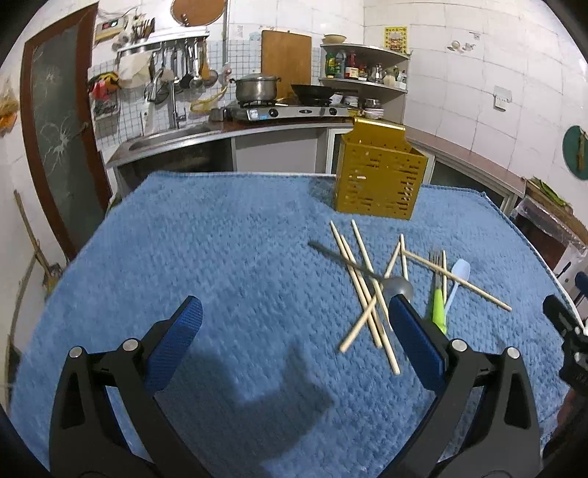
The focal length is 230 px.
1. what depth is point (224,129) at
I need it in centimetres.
About 101.3 centimetres.
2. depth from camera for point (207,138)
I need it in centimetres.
About 91.2 centimetres.
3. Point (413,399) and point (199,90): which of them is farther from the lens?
Point (199,90).
